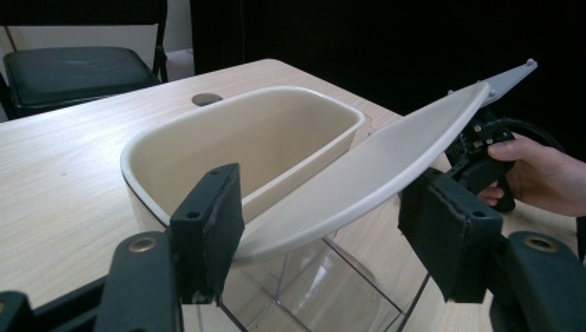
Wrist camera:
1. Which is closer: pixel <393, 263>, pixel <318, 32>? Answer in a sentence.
Of pixel <393, 263> and pixel <318, 32>, the shallower in depth is pixel <393, 263>.
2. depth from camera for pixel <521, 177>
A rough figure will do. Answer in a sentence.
The camera is separated from pixel <521, 177> by 349 mm.
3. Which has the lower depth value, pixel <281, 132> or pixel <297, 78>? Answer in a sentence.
Of pixel <281, 132> and pixel <297, 78>, the shallower in depth is pixel <281, 132>.
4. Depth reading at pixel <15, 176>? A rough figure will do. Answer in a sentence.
The distance from the camera to pixel <15, 176> is 298 mm.
